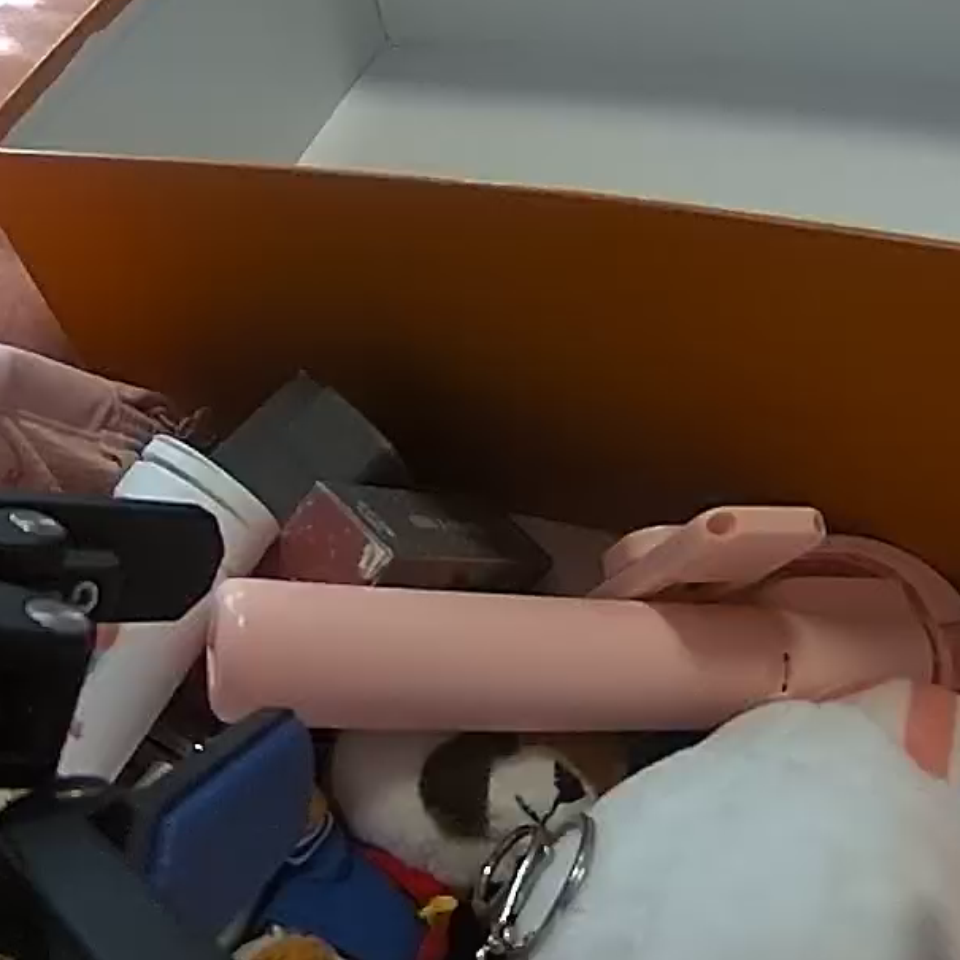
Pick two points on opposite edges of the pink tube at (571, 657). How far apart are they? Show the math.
True size ≈ 2.6 cm
Opposite edges: (571, 730), (572, 599)
Apparent size = √((572 - 571)² + (730 - 599)²) = 131 px
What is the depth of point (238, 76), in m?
0.39
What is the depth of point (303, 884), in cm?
21.8
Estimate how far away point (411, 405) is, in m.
0.30
